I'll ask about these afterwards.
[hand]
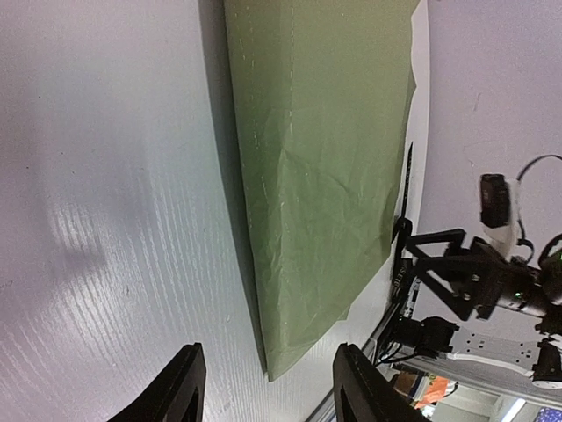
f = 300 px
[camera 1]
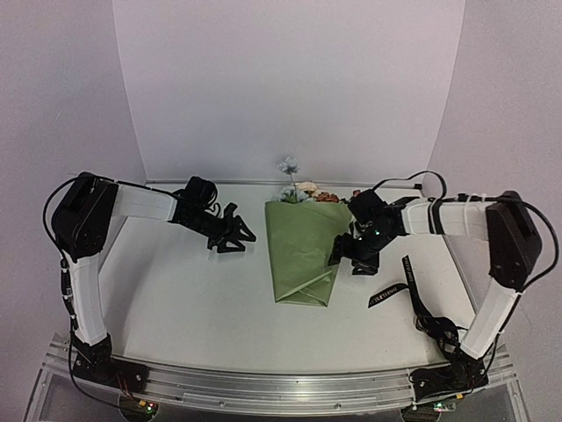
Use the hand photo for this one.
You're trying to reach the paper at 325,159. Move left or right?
right
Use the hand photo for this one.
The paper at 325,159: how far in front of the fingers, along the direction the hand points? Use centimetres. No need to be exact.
10 cm
